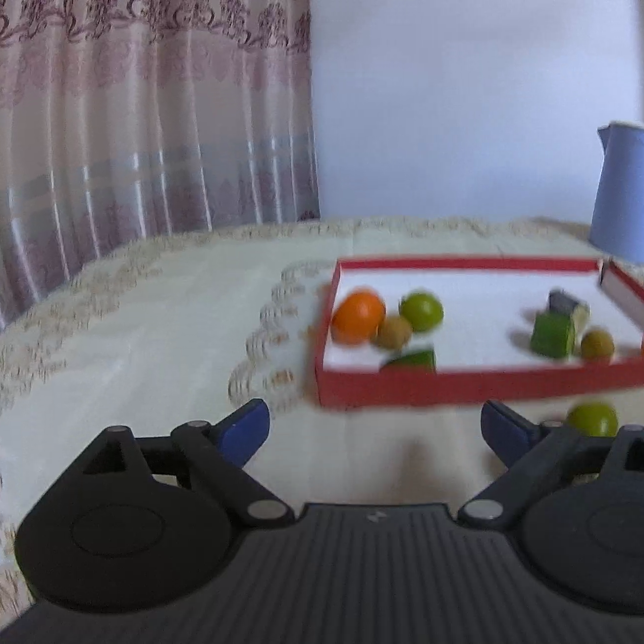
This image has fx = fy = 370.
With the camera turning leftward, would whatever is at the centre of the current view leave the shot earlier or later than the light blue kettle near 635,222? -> later
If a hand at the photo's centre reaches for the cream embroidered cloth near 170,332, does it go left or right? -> left
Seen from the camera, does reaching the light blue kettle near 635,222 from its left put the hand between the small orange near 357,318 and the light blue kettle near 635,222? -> yes
